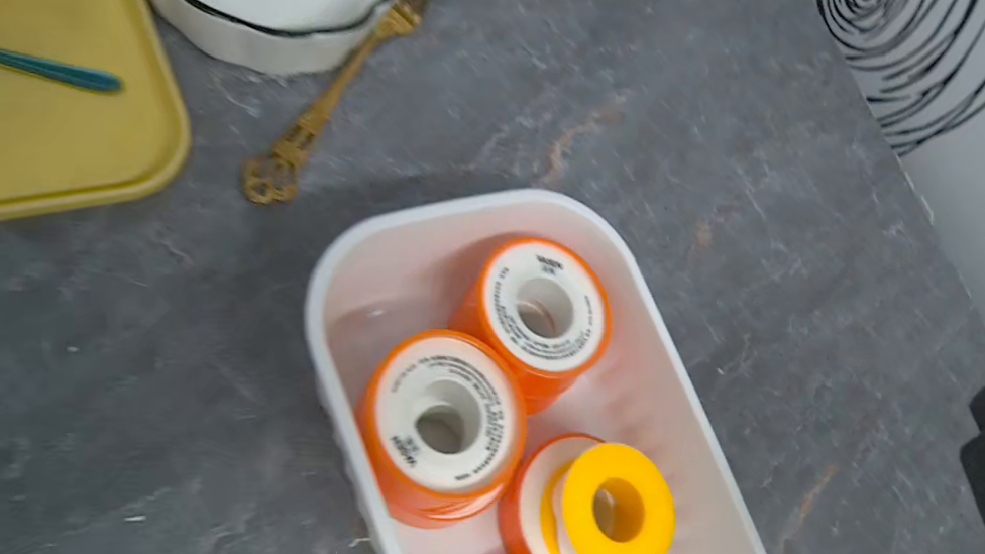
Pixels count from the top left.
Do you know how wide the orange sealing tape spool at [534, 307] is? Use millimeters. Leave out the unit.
67
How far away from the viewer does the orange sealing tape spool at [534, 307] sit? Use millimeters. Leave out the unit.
331
